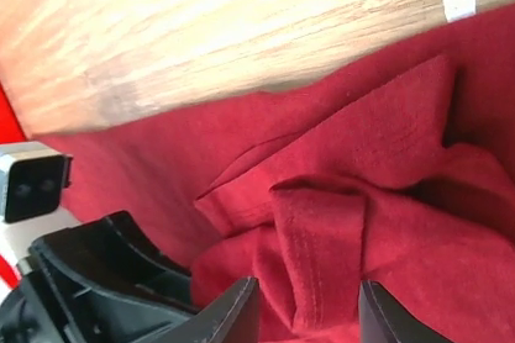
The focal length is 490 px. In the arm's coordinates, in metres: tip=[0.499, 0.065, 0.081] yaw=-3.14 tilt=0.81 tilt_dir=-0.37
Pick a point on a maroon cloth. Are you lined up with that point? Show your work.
Maroon cloth: pixel (504, 168)
Going straight down, the gripper lands at: (389, 233)
Error right in the picture ≈ 0.029 m
Error up in the picture ≈ 0.033 m
Picture right, in the arm's axes = (cos(yaw), sin(yaw)) = (cos(-3.14), sin(-3.14)) = (-1.000, -0.002)
Picture up, in the arm's axes = (-sin(yaw), cos(yaw)) = (0.002, -1.000)
Move = error right × picture right + error up × picture up = 0.029 × (-1.000, -0.002) + 0.033 × (0.002, -1.000) = (-0.029, -0.033) m
Goal = tip + move = (0.499, 0.065) + (-0.029, -0.033) = (0.470, 0.032) m
Distance to move = √((-0.029)² + (-0.033)²) = 0.044 m
Lined up (within 0.02 m)? 0.044 ≥ 0.02, so no
